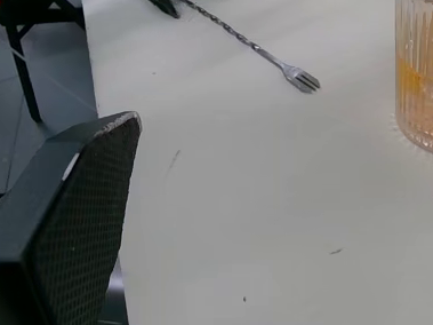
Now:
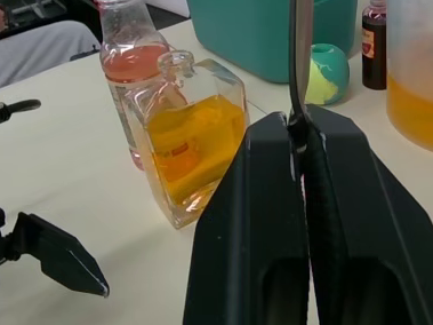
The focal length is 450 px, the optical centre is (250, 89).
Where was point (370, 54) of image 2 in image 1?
out of view
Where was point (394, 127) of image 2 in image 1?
out of view
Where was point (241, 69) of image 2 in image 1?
out of view
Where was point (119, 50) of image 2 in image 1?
out of view
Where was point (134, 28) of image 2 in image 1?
out of view
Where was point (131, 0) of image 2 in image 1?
out of view
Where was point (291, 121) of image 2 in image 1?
on the gripper
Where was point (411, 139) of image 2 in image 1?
out of view
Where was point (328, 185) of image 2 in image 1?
on the gripper
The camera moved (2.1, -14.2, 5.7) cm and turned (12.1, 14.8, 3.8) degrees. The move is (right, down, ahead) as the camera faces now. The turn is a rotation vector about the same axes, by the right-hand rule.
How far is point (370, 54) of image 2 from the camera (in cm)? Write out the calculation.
In image 1: out of view, so can't triangulate
Estimated depth ≈ 50.3 cm
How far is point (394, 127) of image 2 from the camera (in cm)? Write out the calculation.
In image 1: out of view, so can't triangulate
Estimated depth ≈ 47.0 cm
